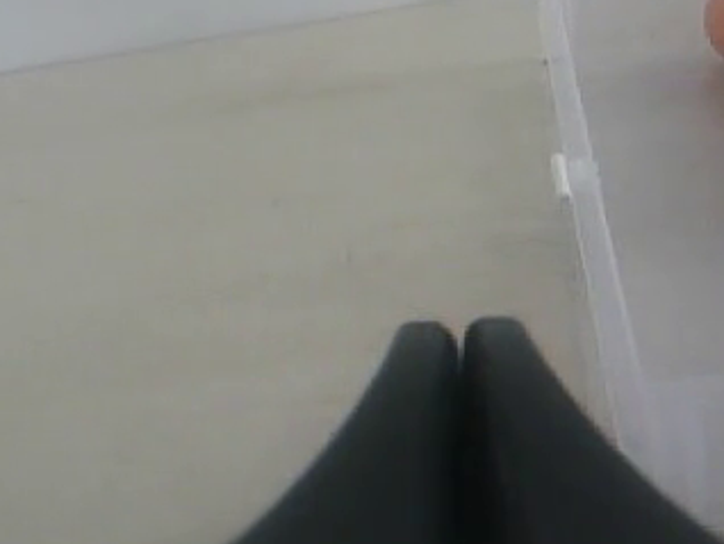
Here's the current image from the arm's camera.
Which has the lower depth value, the spot at pixel (354, 215) or the spot at pixel (62, 542)?
spot at pixel (62, 542)
Which has the lower depth value, the spot at pixel (426, 80) or the spot at pixel (219, 497)?
spot at pixel (219, 497)
Which has the lower depth value, the spot at pixel (92, 169) or the spot at pixel (408, 501)?
spot at pixel (408, 501)
Find the depth of the spot at pixel (190, 470). Give it in mm. A rough figure will do. Digits only.
337
What's the length of the vector from the spot at pixel (408, 501) to the spot at pixel (219, 497)? Give it in mm. A rough figure will do. Digits only.
252
Please estimate how far the spot at pixel (62, 542) lies from the spot at pixel (426, 80). Give it in mm. A rough figure will do. Digits only.
259
